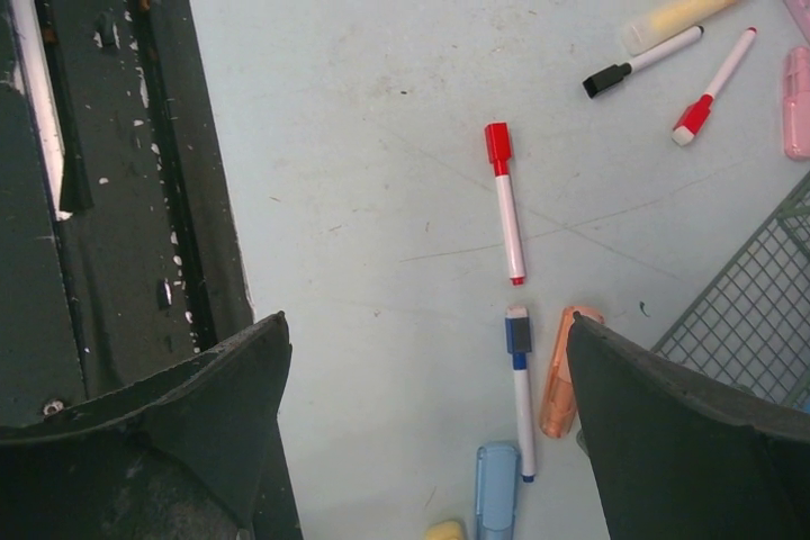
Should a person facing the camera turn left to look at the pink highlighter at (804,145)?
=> Yes
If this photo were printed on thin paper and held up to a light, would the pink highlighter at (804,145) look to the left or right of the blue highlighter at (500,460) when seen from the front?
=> Right
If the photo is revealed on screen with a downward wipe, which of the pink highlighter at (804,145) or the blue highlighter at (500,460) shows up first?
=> The pink highlighter
